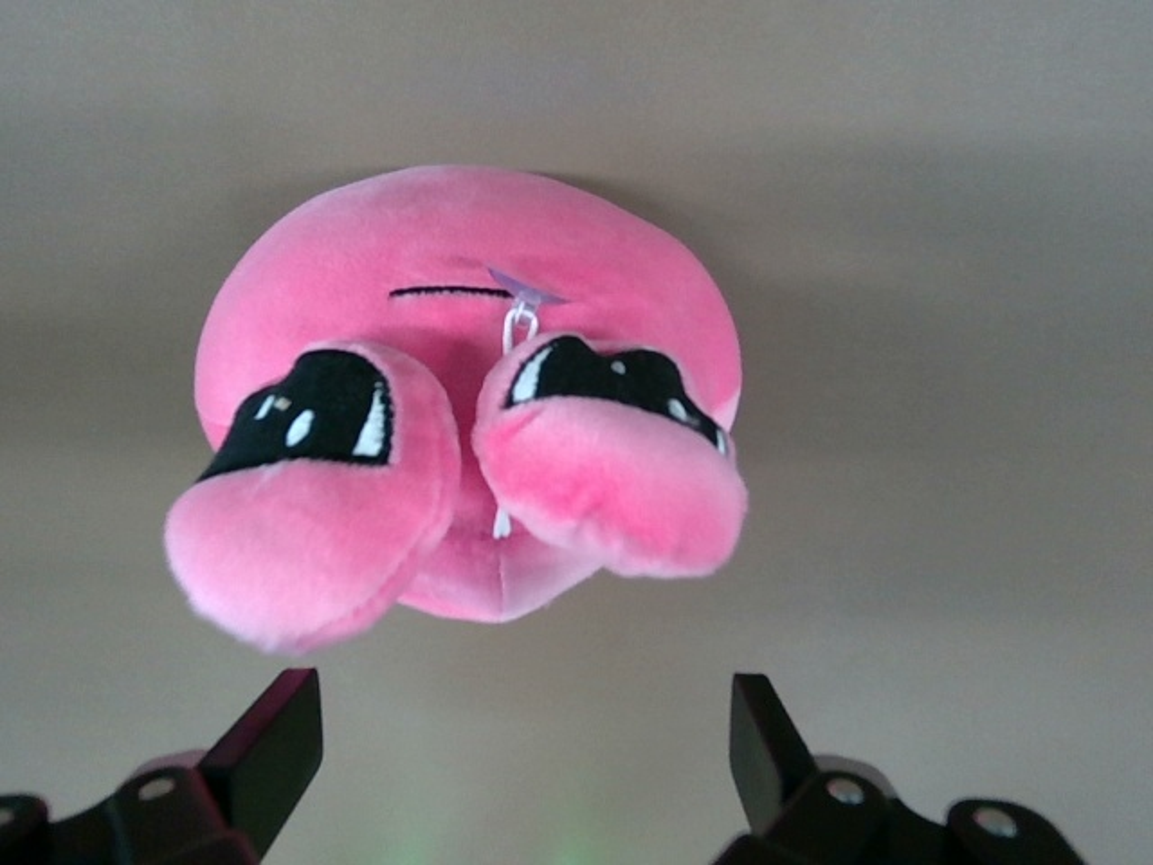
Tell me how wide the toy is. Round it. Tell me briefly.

17 centimetres

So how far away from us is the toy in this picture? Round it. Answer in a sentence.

Its depth is about 17 centimetres.

